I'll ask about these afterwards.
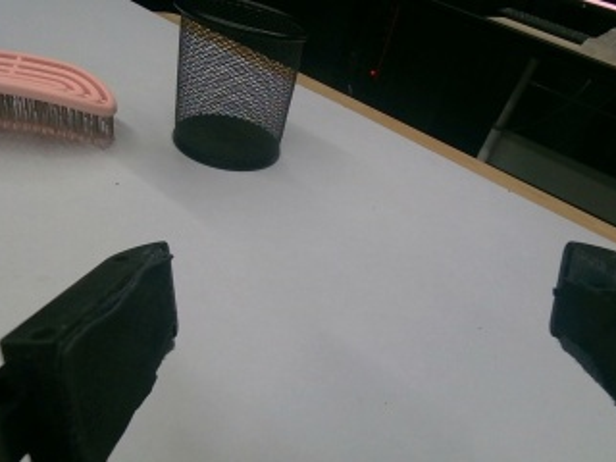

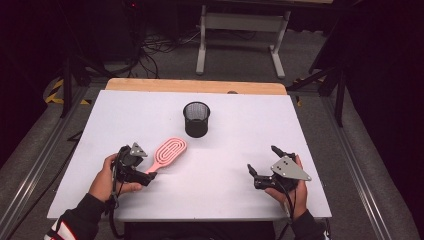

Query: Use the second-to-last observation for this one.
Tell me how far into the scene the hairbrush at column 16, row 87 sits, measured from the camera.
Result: Depth: 0.262 m.
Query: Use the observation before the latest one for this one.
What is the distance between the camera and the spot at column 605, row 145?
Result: The spot at column 605, row 145 sits about 1.461 m away.
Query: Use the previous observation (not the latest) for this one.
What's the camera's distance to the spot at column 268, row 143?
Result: It's about 0.311 m away.
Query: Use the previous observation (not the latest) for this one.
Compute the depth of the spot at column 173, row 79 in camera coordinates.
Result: Depth: 0.418 m.
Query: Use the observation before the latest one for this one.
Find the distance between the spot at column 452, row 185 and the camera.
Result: Roughly 0.379 m.
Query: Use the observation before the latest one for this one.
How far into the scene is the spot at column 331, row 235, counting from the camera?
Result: Close to 0.271 m.
